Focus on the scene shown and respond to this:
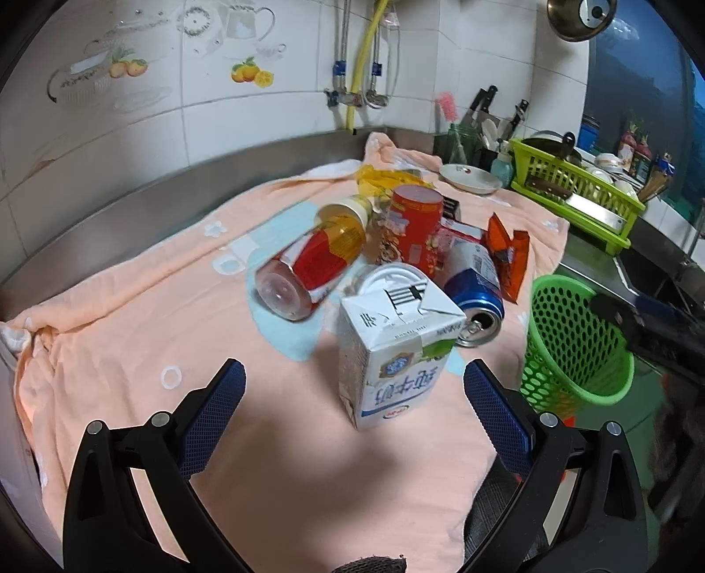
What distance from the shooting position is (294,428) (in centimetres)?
19.1

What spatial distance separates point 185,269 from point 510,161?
2.728ft

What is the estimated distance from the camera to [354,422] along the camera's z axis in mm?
189

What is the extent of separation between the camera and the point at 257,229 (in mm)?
427

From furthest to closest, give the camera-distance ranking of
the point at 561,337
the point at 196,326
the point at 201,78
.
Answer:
the point at 561,337 > the point at 201,78 > the point at 196,326

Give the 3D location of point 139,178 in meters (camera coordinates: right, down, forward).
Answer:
(-0.335, -0.165, 0.299)

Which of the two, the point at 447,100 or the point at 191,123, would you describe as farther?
the point at 447,100

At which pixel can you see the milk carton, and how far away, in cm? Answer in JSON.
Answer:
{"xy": [391, 358], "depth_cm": 13.7}

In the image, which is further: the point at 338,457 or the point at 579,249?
the point at 579,249

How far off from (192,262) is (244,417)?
25.5cm

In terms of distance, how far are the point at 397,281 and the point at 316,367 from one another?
0.11 meters

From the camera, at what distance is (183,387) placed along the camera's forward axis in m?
0.20

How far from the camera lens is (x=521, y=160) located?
0.55 m

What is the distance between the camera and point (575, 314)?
1.406 feet

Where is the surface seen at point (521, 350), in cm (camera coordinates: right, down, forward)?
(19.0, 7.4, 26.3)

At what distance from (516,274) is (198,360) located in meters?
0.37

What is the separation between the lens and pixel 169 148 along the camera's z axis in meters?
0.32

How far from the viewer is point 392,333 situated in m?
0.14
